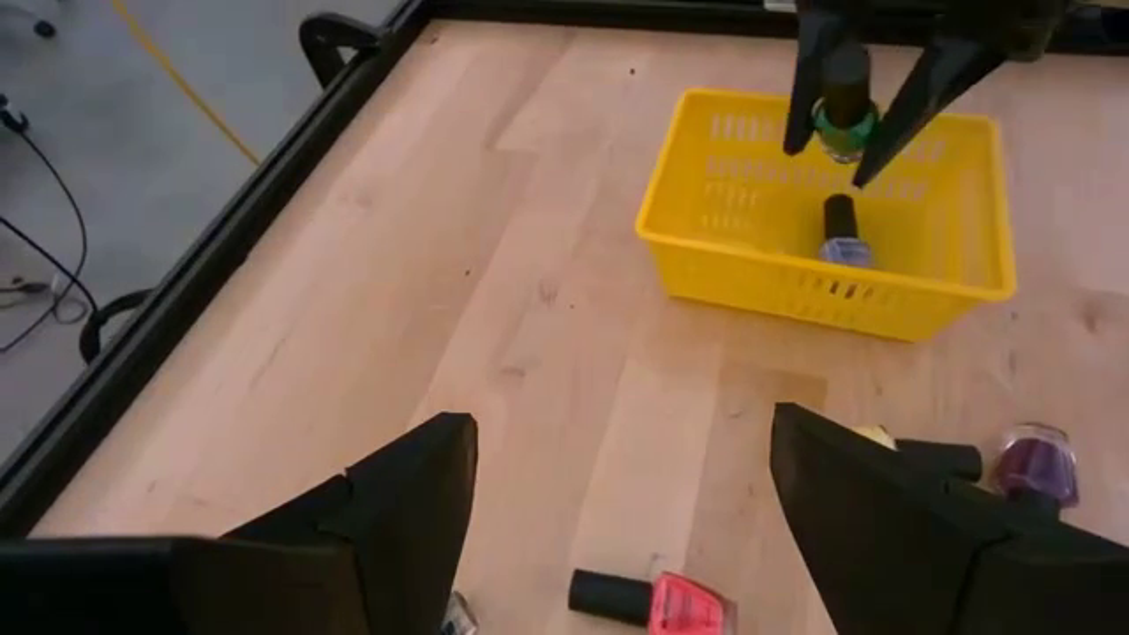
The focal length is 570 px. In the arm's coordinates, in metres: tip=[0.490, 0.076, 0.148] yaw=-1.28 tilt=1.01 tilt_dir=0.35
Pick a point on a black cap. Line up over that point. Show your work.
Black cap: pixel (609, 597)
Going straight down, the gripper lands at: (633, 588)
Error right in the image: about -0.009 m
Error up in the image: about -0.002 m
Image right, in the arm's axes = (cos(yaw), sin(yaw)) = (cos(-1.28), sin(-1.28)) = (0.287, -0.958)
Image up, in the arm's axes = (-sin(yaw), cos(yaw)) = (0.958, 0.287)
Move = error right * image right + error up * image up = -0.009 * (0.287, -0.958) + (-0.002) * (0.958, 0.287) = (-0.004, 0.008) m
Goal = tip + move = (0.490, 0.076) + (-0.004, 0.008) = (0.486, 0.084) m
Length of the move = sqrt((-0.004)^2 + 0.008^2) = 0.009 m
Already lined up (within 0.02 m)? 0.009 < 0.02, so yes
